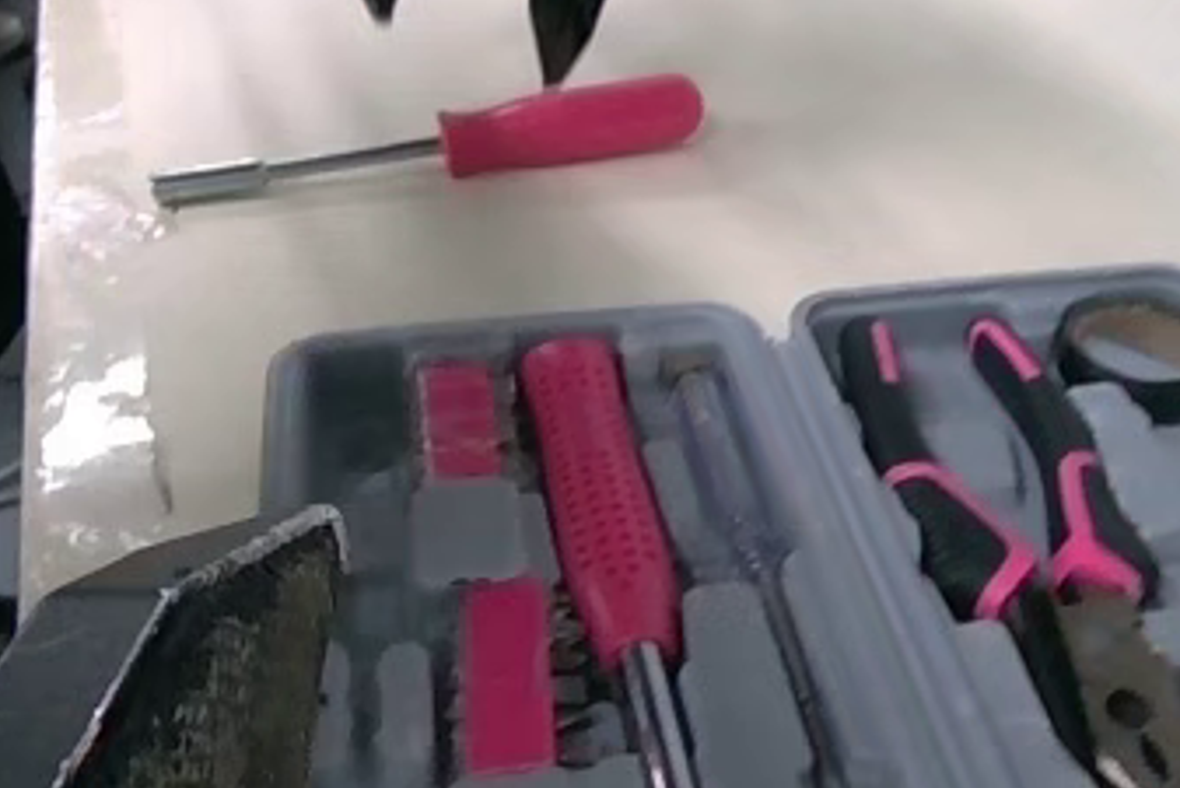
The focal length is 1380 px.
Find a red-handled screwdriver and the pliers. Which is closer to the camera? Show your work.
Red-handled screwdriver: pixel (625, 117), depth ~ 44.7 cm
Pliers: pixel (1069, 604), depth ~ 27.7 cm
Depths: 27.7 < 44.7
Closer to the camera: pliers
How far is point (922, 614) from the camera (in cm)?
27.0
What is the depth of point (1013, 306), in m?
0.352
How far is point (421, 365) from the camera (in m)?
0.336
